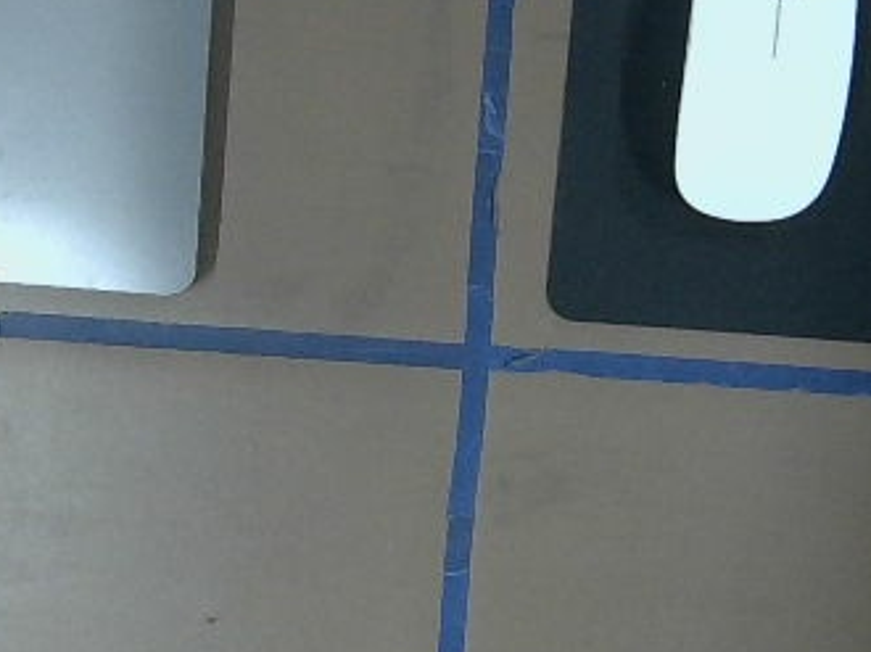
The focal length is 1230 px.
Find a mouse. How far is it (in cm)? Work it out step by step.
Location: (772, 27)
Opposite edges: (687, 51), (850, 73)
Span in the image = sqrt((850 - 687)^2 + (73 - 51)^2) = 164 px
True span: about 5.7 cm
Depth = focal length * true span / span in the image = 1230 * 5.7 / 164 = 42.8 cm
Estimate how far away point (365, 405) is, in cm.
46.5
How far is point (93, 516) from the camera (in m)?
0.469
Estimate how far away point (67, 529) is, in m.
0.470
